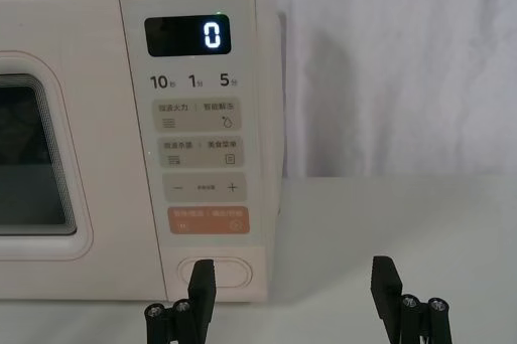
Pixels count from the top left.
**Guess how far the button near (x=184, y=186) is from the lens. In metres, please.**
0.280 m

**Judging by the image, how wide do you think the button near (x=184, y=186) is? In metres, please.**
0.021 m

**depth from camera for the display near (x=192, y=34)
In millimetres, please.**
244 mm

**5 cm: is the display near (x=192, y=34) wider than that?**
no

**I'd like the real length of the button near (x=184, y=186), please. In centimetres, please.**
5.7 cm

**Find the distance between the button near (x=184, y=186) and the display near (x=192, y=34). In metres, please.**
0.105 m

